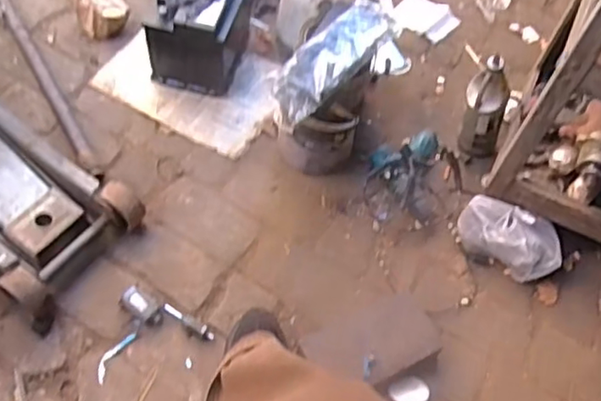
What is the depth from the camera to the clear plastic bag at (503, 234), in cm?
115.2
